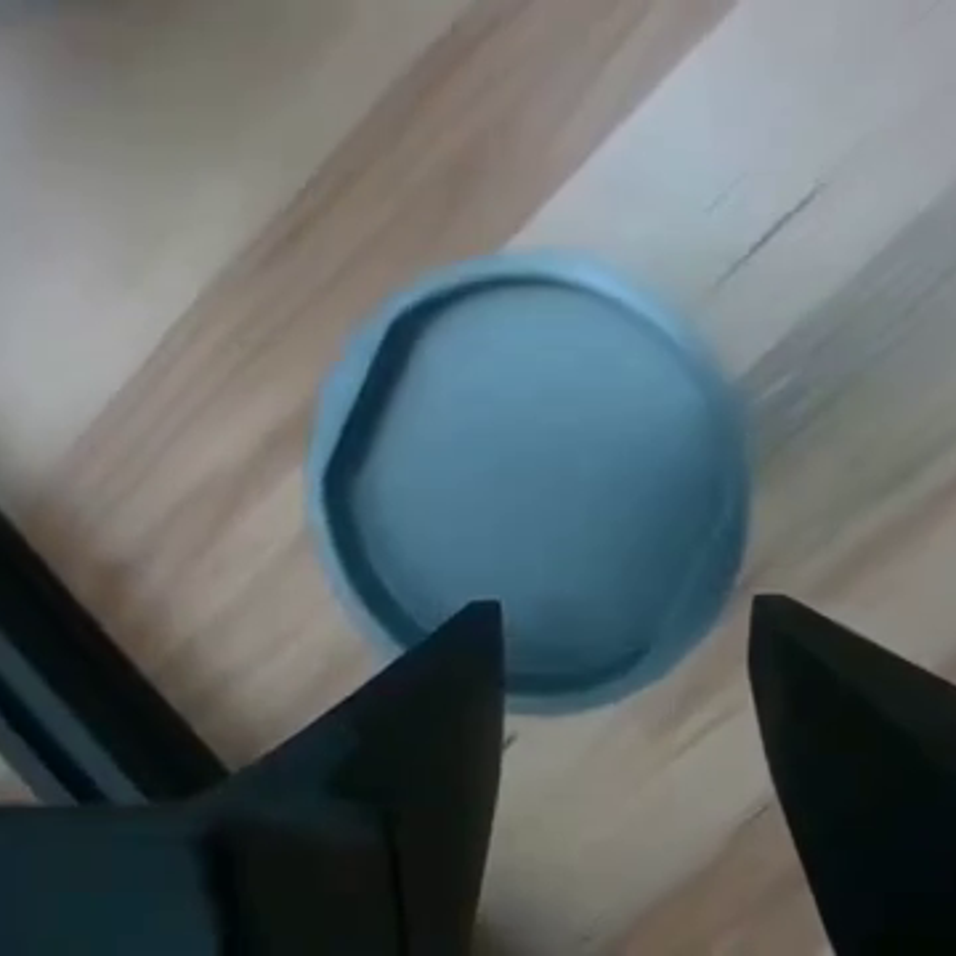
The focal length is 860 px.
how far is the small blue-topped can located at (524, 479) in front of gripper along the direction its pointing
Answer in inches.
1.0 inches
Operator check: the small blue-topped can located at (524, 479) left or right of TCP?
left
Is it an upward or downward move in the gripper's image to point at the small blue-topped can located at (524, 479)?
up
